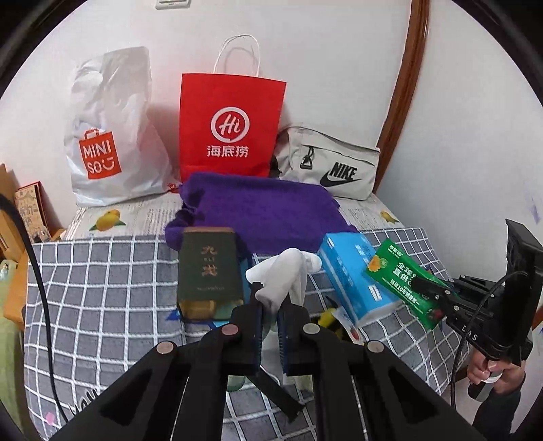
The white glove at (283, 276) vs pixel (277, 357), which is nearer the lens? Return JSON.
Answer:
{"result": "white glove at (283, 276)"}
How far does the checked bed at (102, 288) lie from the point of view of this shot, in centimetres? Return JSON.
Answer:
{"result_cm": 23.6}
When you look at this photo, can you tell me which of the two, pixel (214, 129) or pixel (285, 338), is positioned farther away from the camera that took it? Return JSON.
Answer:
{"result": "pixel (214, 129)"}
